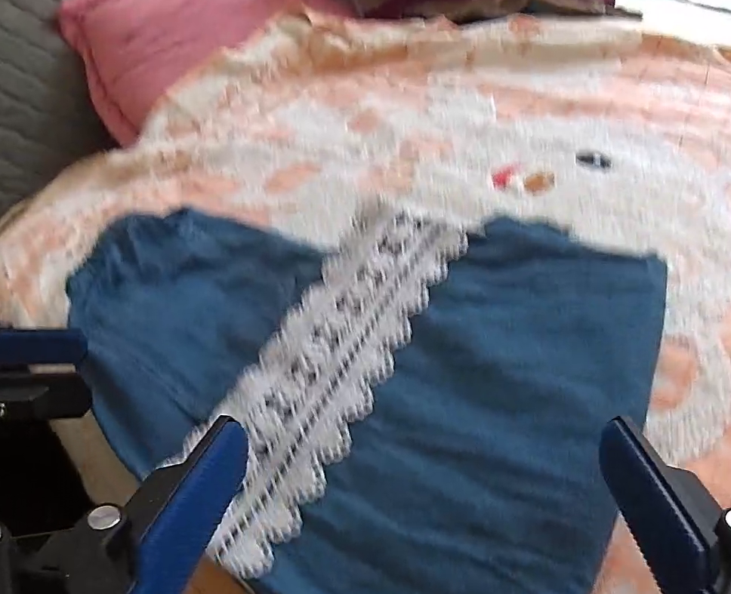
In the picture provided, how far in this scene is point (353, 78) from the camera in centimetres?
59.2

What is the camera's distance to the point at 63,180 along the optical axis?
552 mm

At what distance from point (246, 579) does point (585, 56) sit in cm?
64.0

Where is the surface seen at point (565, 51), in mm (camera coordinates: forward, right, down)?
(506, 253, -325)

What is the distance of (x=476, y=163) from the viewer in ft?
1.20

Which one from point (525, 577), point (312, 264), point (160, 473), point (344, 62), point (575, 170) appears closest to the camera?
point (160, 473)

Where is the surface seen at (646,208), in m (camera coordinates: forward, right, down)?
(0.277, 0.194, -0.063)

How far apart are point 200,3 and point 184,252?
1.891 feet

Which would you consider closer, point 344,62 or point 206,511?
point 206,511

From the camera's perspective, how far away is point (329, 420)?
0.18 m

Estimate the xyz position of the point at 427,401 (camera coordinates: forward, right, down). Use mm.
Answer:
(182, 24, 42)

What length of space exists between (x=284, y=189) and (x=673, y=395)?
1.114ft

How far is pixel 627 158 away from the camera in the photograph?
328 millimetres

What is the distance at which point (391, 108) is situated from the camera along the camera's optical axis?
488mm

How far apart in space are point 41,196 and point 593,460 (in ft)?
2.25

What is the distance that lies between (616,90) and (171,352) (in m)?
0.51

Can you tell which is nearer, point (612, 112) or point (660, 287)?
point (660, 287)

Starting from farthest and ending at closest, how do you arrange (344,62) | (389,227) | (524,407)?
(344,62)
(389,227)
(524,407)

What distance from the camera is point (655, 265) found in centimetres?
20.6

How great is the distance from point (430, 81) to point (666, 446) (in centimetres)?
50.7

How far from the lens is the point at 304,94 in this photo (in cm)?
58.3

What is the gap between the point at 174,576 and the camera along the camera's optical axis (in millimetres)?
72

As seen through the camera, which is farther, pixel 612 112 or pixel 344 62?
pixel 344 62
